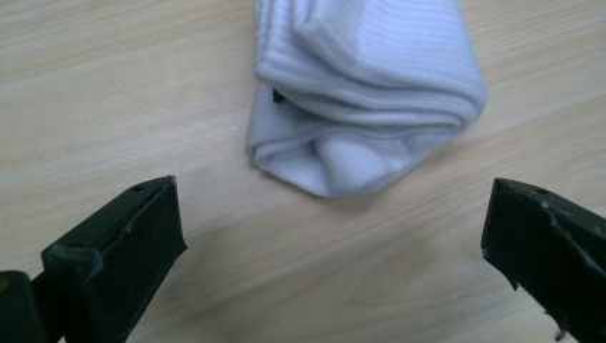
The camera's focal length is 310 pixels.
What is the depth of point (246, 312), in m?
0.103
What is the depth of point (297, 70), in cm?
8.2
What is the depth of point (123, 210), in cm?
6.8
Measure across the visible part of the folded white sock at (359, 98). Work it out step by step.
Real size ≈ 7.5 cm
Edge pixels: (255, 98), (486, 98)
Size in the image = 486 - 255 = 231 px
